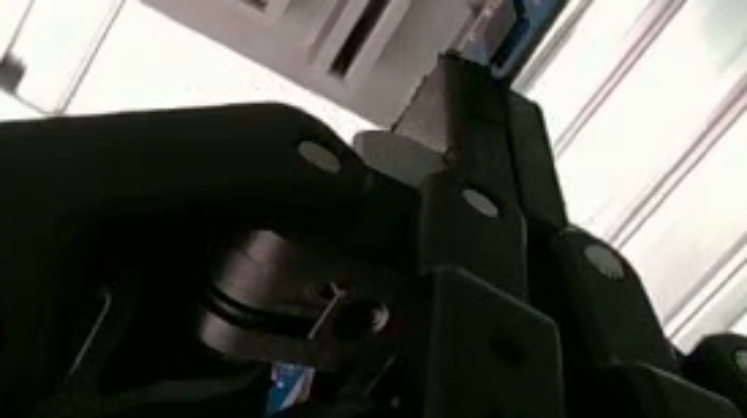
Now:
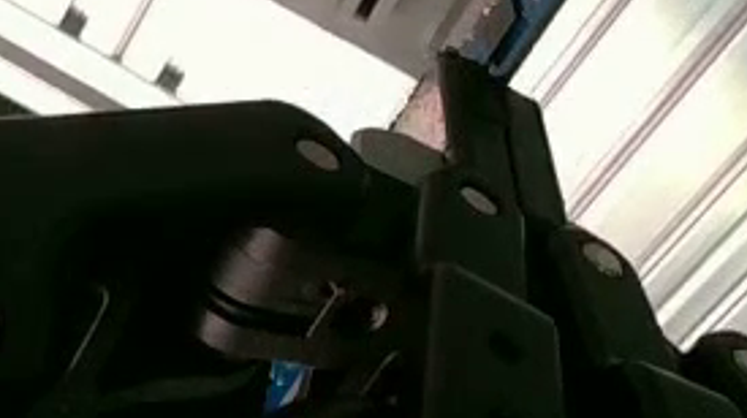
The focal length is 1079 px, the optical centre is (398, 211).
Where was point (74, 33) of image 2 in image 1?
[10, 87]
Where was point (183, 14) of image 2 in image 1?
[133, 66]
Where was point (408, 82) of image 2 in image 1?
hidden
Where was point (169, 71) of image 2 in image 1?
hidden
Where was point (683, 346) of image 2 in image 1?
hidden
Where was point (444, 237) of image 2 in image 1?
on the gripper
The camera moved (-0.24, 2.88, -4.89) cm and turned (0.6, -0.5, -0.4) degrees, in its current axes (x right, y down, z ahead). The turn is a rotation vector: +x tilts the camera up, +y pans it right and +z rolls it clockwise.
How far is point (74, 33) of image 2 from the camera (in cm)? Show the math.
Same point in image 1: (10, 87)
Lens distortion: small
Corrected for the turn = (10, 87) rotated by (-0.6, 0.5, 0.4) degrees = (22, 96)
Disparity in y = 96 - 33 = 63 px
Pixels from centre = 96 - 211 = -115 px
Depth = (focal length · move down - pixels from centre · move ahead) / disparity = (1079 · 2.88 - (-115) · (-4.89)) / 63 = (3107.52 - 562.35) / 63 = 2545.17 / 63 = 40.4 cm
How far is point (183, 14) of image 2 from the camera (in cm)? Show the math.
Same point in image 1: (133, 66)
Lens distortion: small
Corrected for the turn = (133, 66) rotated by (-0.6, 0.5, 0.4) degrees = (144, 76)
Disparity in y = 76 - 14 = 62 px
Pixels from centre = 76 - 211 = -135 px
Depth = (focal length · move down - pixels from centre · move ahead) / disparity = (1079 · 2.88 - (-135) · (-4.89)) / 62 = (3107.52 - 660.15) / 62 = 2447.37 / 62 = 39.5 cm
